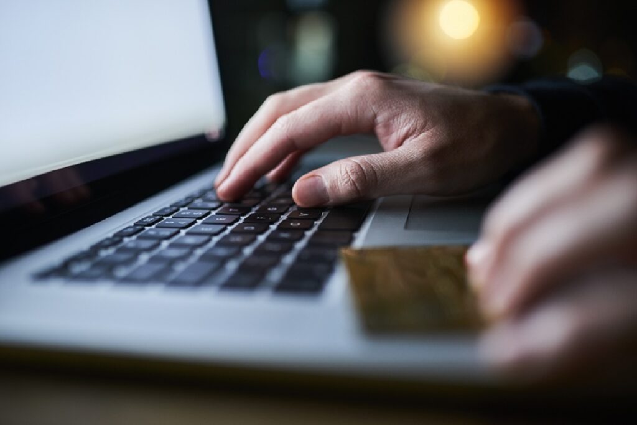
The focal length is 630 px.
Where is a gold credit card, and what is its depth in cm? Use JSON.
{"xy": [412, 289], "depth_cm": 23.7}
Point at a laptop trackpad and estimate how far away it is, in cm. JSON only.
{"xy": [425, 220], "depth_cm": 33.7}
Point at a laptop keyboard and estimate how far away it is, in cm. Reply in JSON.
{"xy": [222, 244], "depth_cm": 30.2}
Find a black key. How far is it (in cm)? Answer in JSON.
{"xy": [195, 273], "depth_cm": 26.2}
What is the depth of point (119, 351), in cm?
21.8
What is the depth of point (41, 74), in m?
0.343
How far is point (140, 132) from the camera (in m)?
0.426
